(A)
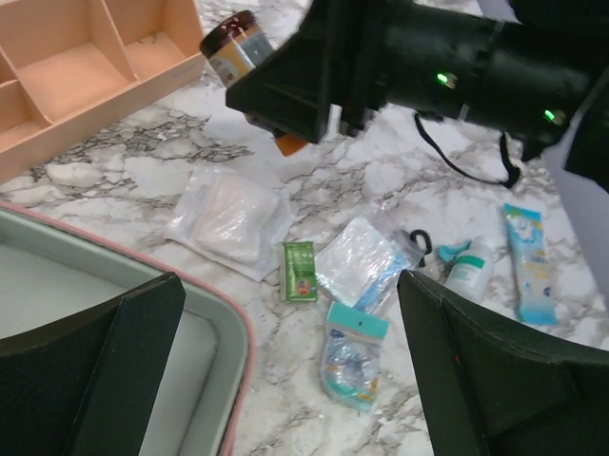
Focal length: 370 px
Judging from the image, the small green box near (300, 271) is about 0.06 meters long.
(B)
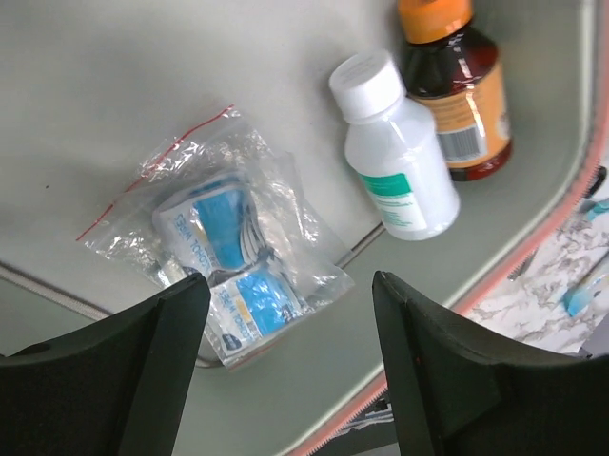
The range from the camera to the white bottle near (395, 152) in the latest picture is 0.17 meters.
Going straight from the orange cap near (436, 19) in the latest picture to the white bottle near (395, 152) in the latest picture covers 0.06 meters.
